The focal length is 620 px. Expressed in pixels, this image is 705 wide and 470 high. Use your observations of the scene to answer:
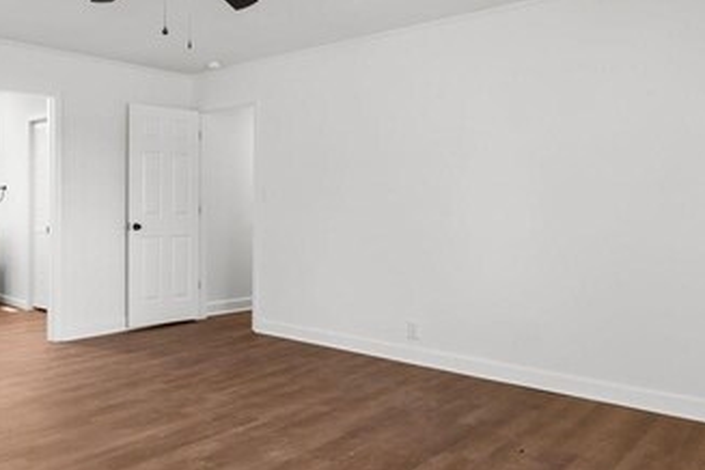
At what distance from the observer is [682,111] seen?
409cm

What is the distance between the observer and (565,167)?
4468 mm

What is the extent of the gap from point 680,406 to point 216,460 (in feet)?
9.19

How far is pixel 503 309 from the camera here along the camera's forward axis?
186 inches

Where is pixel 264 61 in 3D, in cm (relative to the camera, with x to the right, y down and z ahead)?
(-88, -170, 585)

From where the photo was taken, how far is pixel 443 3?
446 cm

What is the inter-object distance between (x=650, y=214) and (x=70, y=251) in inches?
178

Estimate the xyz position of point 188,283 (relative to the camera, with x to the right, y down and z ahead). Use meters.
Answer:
(-1.76, 0.51, 6.37)

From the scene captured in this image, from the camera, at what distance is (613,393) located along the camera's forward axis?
4347 millimetres

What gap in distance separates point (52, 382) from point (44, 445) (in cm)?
115

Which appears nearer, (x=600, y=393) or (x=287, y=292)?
(x=600, y=393)

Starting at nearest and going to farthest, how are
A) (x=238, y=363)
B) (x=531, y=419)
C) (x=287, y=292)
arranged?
(x=531, y=419) < (x=238, y=363) < (x=287, y=292)

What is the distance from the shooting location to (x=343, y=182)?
17.8 feet

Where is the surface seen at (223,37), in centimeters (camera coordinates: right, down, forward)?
(-109, -165, 495)

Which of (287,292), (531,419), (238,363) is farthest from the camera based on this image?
(287,292)

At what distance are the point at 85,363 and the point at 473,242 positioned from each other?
3107 mm

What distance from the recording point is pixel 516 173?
15.3ft

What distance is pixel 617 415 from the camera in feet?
13.5

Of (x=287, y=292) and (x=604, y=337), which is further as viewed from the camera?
(x=287, y=292)

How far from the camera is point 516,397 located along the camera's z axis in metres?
4.37

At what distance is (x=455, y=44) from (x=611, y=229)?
1.71m

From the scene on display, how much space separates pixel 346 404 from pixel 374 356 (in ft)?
4.26

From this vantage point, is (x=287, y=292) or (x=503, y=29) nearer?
(x=503, y=29)
